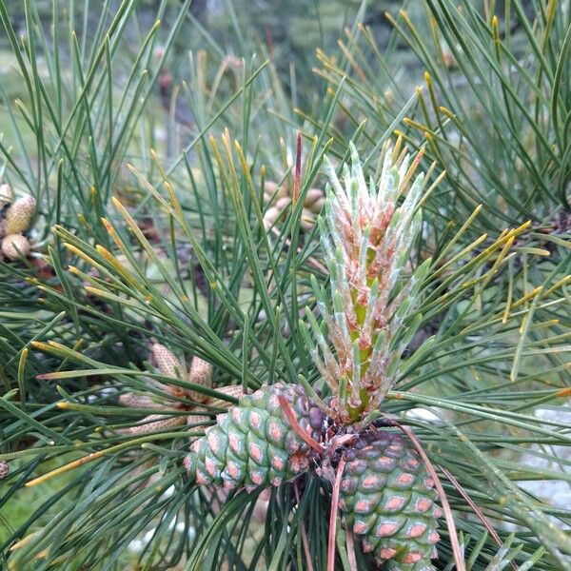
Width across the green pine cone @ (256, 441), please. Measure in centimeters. It measures about 2.9 cm.
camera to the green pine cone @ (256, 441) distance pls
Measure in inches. Looks like 12.6 in.
